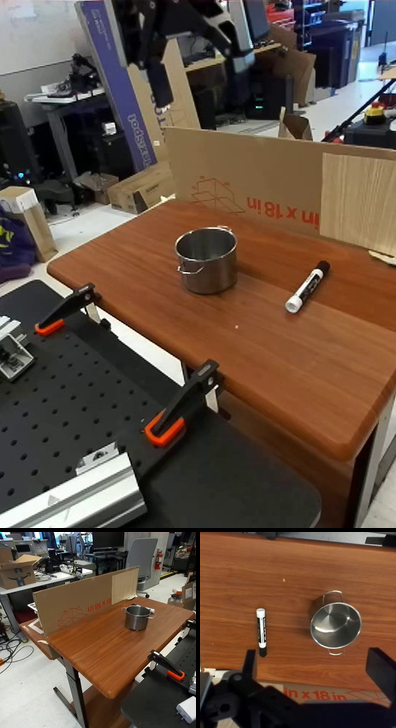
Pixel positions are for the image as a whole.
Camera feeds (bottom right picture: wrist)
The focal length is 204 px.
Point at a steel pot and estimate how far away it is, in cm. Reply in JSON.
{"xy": [335, 625], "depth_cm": 44.0}
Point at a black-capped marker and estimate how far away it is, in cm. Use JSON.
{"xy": [262, 629], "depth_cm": 44.0}
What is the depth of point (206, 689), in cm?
10.3
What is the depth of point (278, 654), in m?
0.49
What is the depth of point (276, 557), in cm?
39.1
